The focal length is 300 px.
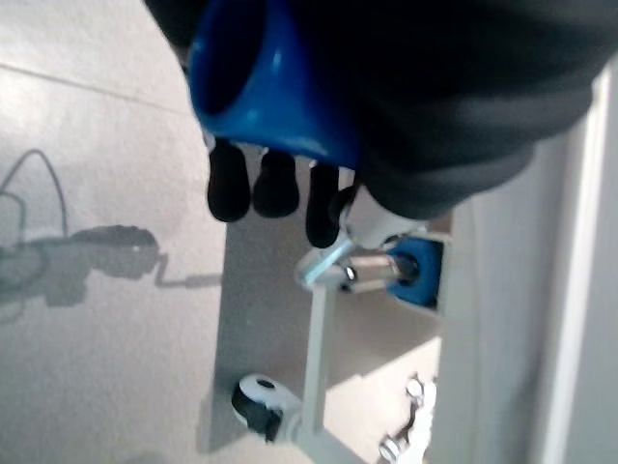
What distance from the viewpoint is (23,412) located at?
399 millimetres

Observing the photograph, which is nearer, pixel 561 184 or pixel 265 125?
pixel 265 125

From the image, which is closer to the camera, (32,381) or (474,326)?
(474,326)

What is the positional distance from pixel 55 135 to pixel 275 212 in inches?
17.76

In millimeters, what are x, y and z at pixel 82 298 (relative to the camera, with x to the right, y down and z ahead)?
(-333, 75, 438)

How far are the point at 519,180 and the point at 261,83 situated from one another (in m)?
0.20

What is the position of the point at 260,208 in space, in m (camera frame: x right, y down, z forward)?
(-0.024, -0.018, 0.138)

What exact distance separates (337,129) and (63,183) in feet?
1.62

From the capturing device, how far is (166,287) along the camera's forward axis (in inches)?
20.07

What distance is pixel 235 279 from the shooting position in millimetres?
589

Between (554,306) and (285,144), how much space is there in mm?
197

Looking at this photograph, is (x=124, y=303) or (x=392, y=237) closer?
(x=392, y=237)

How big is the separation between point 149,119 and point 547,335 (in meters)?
0.57

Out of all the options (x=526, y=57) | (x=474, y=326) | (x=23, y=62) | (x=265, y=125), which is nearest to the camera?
(x=526, y=57)

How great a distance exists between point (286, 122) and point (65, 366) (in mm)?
535

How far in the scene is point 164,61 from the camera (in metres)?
0.50

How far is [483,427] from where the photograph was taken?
211mm

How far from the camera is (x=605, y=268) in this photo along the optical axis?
0.572ft

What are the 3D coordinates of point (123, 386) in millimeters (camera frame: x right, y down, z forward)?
(-298, 219, 476)

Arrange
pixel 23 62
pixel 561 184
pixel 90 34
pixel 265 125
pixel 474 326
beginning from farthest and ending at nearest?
pixel 90 34 > pixel 23 62 > pixel 474 326 > pixel 561 184 > pixel 265 125

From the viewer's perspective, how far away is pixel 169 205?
0.51 metres

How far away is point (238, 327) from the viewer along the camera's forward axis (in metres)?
0.60

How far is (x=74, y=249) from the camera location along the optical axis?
17.01 inches
